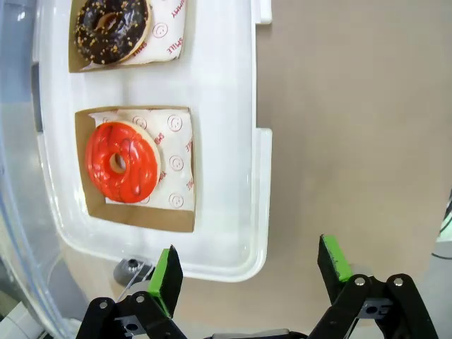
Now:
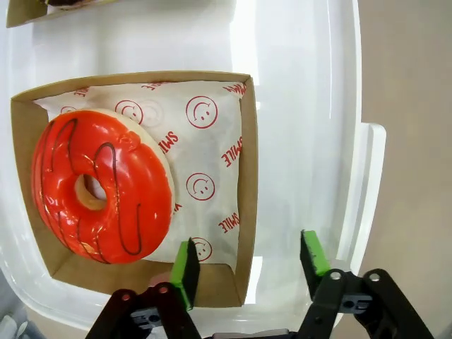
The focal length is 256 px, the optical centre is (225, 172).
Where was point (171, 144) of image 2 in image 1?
[161, 139]
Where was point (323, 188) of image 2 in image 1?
[244, 166]
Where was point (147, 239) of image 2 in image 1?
[144, 187]
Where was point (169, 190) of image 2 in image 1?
[156, 163]
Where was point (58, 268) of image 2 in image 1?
[94, 210]
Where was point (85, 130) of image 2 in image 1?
[116, 131]
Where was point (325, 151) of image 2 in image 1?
[243, 144]
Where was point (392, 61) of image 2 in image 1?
[293, 86]
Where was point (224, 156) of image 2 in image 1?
[186, 146]
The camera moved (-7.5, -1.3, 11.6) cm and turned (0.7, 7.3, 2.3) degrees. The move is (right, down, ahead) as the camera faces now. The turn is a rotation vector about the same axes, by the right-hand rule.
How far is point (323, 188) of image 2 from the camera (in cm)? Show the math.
Match in image 1: (244, 166)
Lens distortion: too large to triangulate
Depth by eye ≈ 14.8 cm
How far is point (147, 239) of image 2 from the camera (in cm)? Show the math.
Match in image 1: (144, 187)
Lens distortion: small
Without the rotation = (144, 187) rotated by (-0.7, -7.3, -2.3) degrees = (107, 195)
Disparity in y = 195 - 239 = -44 px
Pixels from centre = 195 - 172 = 23 px
Depth = (focal length × move down - pixels from centre × move ahead) / disparity = (256 × (-1.3) - 23 × 11.6) / (-44) = (-332.8 - 266.8) / (-44) = -599.6 / (-44) = 13.6 cm
